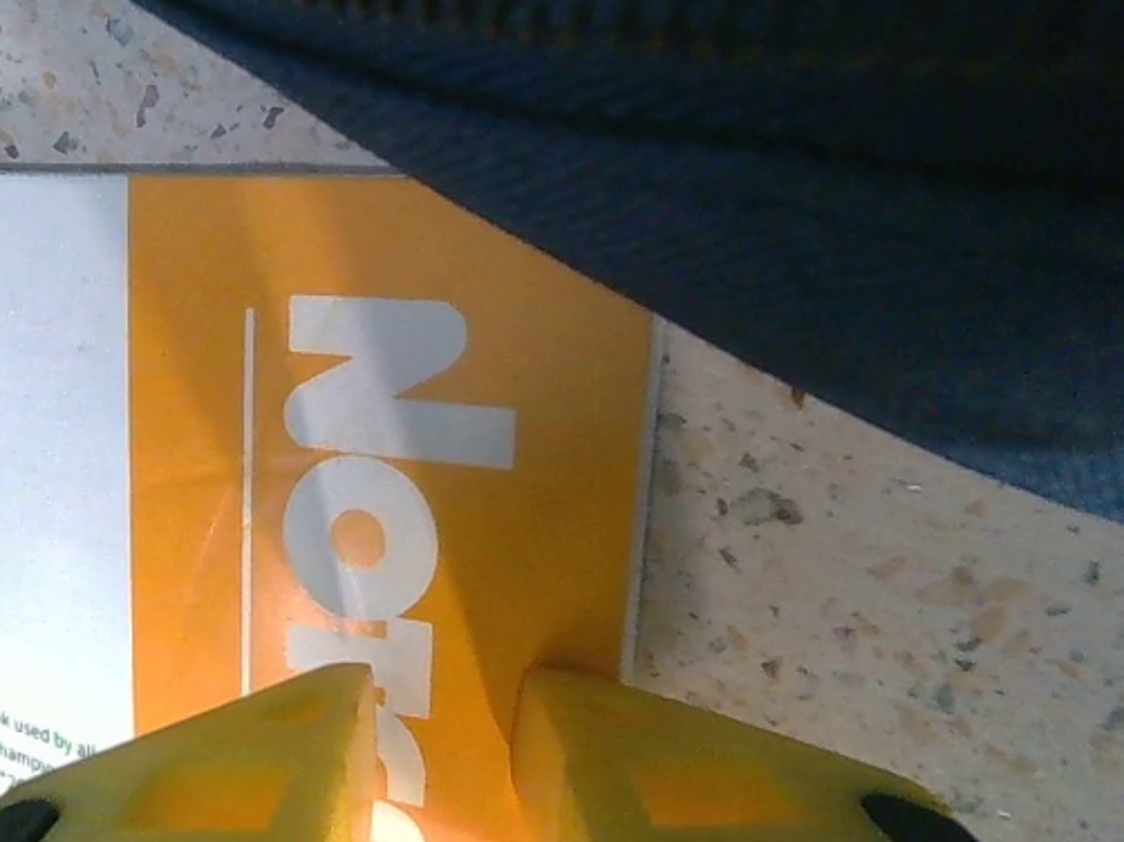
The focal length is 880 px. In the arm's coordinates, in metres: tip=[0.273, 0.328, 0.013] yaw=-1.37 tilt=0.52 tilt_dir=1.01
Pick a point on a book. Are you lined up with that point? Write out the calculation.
Book: at (126, 451)
Going straight down, the gripper lands at: (456, 704)
Gap right in the image ≈ -0.044 m
Gap up in the image ≈ 0.024 m
Image right, in the arm's axes = (cos(yaw), sin(yaw)) = (cos(-1.37), sin(-1.37)) = (0.199, -0.980)
Image up, in the arm's axes = (-sin(yaw), cos(yaw)) = (0.980, 0.199)
Move = gap right * image right + gap up * image up = -0.044 * (0.199, -0.980) + 0.024 * (0.980, 0.199) = (0.015, 0.048) m
New position = tip + move = (0.273, 0.328) + (0.015, 0.048) = (0.288, 0.376) m
Distance to move = sqrt(0.015^2 + 0.048^2) = 0.050 m
Lined up (within 0.02 m)? 0.050 >= 0.02, so no
